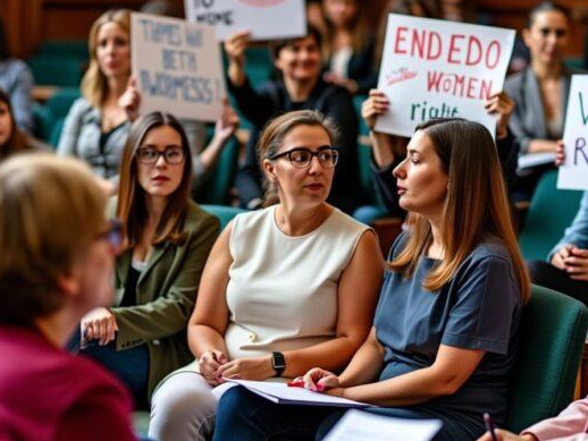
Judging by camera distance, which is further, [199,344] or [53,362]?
[199,344]

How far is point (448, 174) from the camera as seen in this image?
2827mm

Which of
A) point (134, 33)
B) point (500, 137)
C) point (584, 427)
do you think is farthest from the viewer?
point (134, 33)

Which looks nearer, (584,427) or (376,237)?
(584,427)

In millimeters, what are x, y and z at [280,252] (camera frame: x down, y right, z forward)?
(83, -34, 3240)

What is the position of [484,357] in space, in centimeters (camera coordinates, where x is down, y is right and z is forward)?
(30, 42, 271)

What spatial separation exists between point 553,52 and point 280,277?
2.32 m

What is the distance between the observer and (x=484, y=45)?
3782 millimetres

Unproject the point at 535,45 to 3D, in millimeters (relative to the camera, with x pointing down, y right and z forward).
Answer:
(-725, 1000, 5115)

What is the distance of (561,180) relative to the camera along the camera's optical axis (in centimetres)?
378

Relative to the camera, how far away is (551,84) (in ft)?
16.7

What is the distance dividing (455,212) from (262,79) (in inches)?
155

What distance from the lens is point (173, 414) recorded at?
2995 millimetres

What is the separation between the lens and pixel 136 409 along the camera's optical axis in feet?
11.0

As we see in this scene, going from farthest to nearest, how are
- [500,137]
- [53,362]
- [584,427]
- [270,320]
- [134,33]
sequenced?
[134,33]
[500,137]
[270,320]
[584,427]
[53,362]

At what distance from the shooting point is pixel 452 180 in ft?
9.18

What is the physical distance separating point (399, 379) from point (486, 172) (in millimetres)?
509

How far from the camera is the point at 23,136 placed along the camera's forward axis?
4800 mm

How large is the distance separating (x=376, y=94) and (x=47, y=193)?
240 cm

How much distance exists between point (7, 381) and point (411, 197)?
146 centimetres

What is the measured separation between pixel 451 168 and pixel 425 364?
0.45m

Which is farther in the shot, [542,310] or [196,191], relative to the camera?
[196,191]

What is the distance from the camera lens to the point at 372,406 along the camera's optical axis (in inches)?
109
